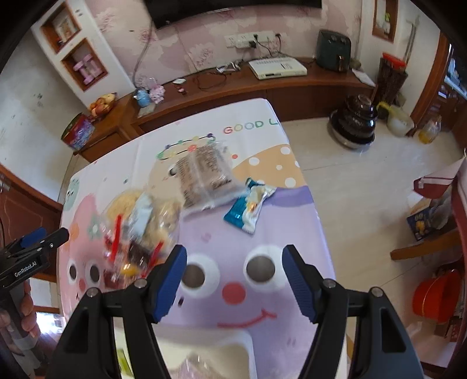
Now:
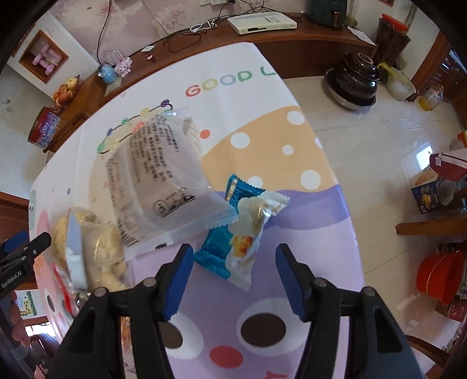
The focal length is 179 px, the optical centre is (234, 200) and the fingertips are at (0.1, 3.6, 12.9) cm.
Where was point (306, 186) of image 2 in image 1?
[287, 185]
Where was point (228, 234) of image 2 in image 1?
[245, 202]
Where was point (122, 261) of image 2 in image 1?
[174, 222]
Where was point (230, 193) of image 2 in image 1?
[247, 184]
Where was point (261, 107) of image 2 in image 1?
[267, 144]
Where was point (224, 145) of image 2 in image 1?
[244, 163]
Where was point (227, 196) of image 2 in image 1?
[245, 184]
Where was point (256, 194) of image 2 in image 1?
[260, 185]
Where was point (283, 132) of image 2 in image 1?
[277, 158]
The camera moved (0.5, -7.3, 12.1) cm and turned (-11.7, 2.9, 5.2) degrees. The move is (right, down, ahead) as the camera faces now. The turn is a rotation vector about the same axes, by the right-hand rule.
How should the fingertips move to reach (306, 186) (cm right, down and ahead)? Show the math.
In image 1: (287, 185)
Lens distortion: small
Without the rotation = (287, 185) rotated by (11.7, -2.9, -5.2) degrees = (276, 143)
Parallax in y = 143 - 186 = -43 px
Pixels from centre = 143 - 200 = -57 px
Depth = (focal length * move down - pixels from centre * move ahead) / parallax = (179 * (-7.3) - (-57) * 12.1) / (-43) = (-1306.7 - (-689.7)) / (-43) = -617 / (-43) = 14.3 cm
Right of the camera ≈ 6.1 cm
Down from the camera ≈ -1.2 cm
From the fingertips = (right, down, depth) - fingertips = (6.1, -1.2, 14.3) - (0.1, 3.6, 12.9) = (6.0, -4.8, 1.4) cm
Would closing now pinch that exact spot? no
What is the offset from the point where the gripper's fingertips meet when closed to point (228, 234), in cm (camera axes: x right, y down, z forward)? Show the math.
In image 1: (245, 202)
Lens distortion: small
Without the rotation = (245, 202) rotated by (11.7, -2.9, -5.2) degrees = (234, 164)
Parallax in y = 164 - 234 = -70 px
Pixels from centre = 164 - 200 = -36 px
Depth = (focal length * move down - pixels from centre * move ahead) / parallax = (179 * (-7.3) - (-36) * 12.1) / (-70) = (-1306.7 - (-435.6)) / (-70) = -871.1 / (-70) = 12.4 cm
Right of the camera = (x - centre x) * depth / focal length = (228 - 234) * 12.4 / 179 = -0.4 cm
Down from the camera = (y - centre y) * depth / focal length = (234 - 200) * 12.4 / 179 = 2.4 cm
From the fingertips = (right, down, depth) - fingertips = (-0.4, 2.4, 12.4) - (0.1, 3.6, 12.9) = (-0.5, -1.2, -0.5) cm
Would closing now pinch that exact spot? maybe
